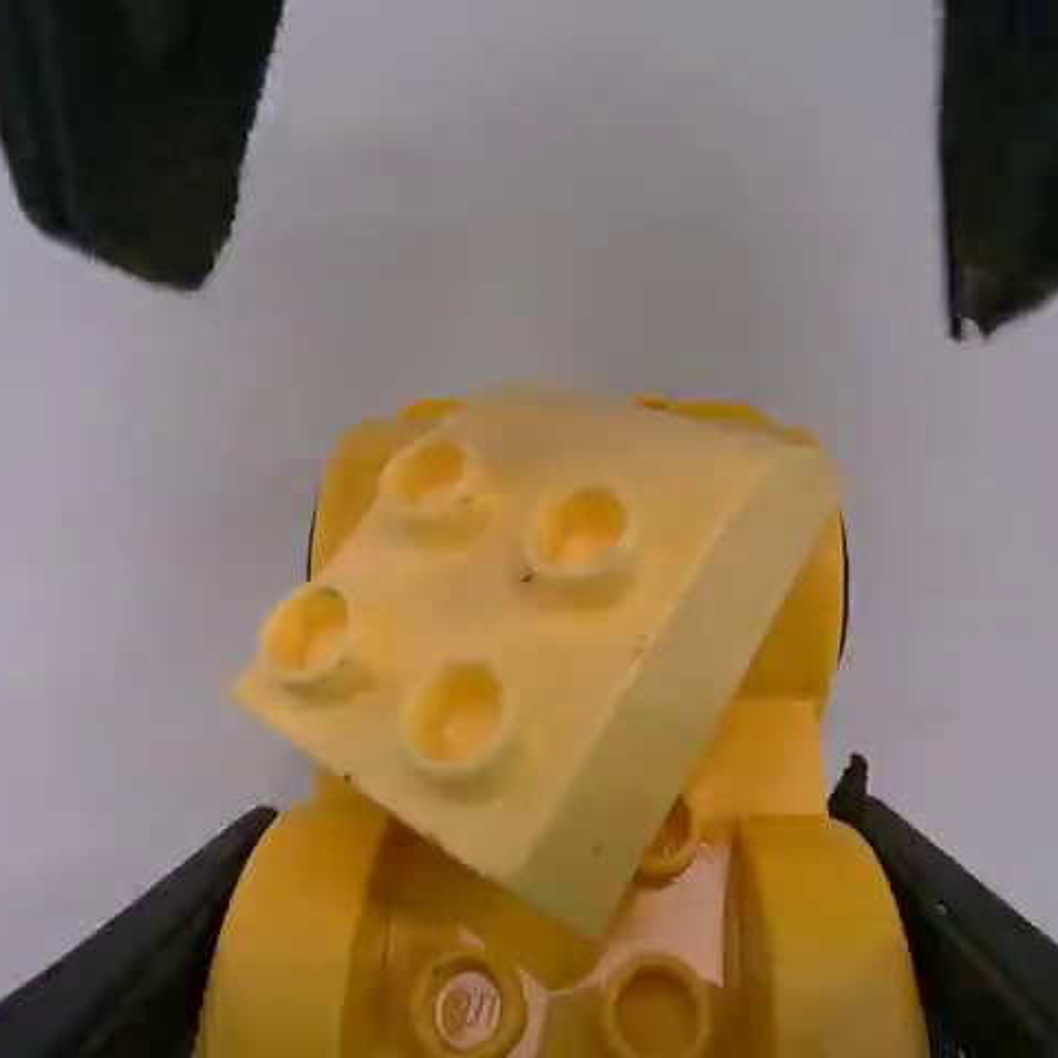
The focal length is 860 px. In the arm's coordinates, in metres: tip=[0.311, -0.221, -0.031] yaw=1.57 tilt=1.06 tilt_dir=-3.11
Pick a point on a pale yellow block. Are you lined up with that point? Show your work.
Pale yellow block: pixel (583, 640)
Spot straight below the gripper: (561, 849)
Error right in the image ≈ 0.005 m
Error up in the image ≈ 0.005 m
Image right, in the arm's axes = (cos(yaw), sin(yaw)) = (cos(1.57), sin(1.57)) = (0.001, 1.000)
Image up, in the arm's axes = (-sin(yaw), cos(yaw)) = (-1.000, 0.001)
Move = error right × image right + error up × image up = 0.005 × (0.001, 1.000) + 0.005 × (-1.000, 0.001) = (-0.005, 0.005) m
Goal = tip + move = (0.311, -0.221) + (-0.005, 0.005) = (0.306, -0.216) m
Distance to move = √((-0.005)² + 0.005²) = 0.007 m
Lined up (within 0.02 m)? 0.007 < 0.02, so yes
